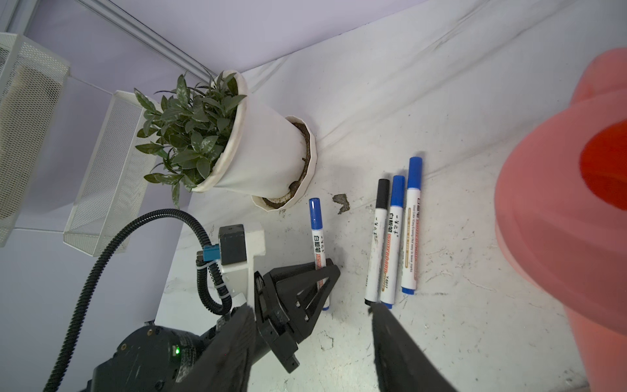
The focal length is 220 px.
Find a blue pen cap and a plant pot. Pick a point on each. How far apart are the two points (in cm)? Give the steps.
Blue pen cap: at (314, 202), depth ≈ 25.8 cm
Plant pot: at (260, 164), depth ≈ 28.5 cm
Gap in the image plane ≈ 8.3 cm
Depth gap = 28.5 - 25.8 = 2.7 cm
Straight-line distance = √(gap in the image plane² + depth gap²) = √(8.3² + 2.7²) = 8.7 cm
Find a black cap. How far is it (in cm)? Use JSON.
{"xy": [384, 183], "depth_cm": 26.6}
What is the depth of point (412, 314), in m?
0.227
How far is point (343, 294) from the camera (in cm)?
27.9
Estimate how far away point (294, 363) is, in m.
0.224
